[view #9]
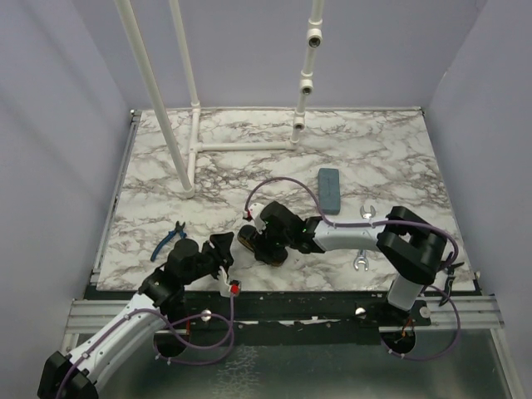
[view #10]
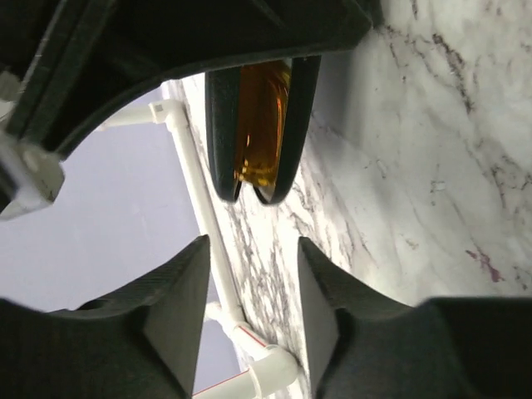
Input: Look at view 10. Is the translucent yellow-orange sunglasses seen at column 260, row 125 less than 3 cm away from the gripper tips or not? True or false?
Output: False
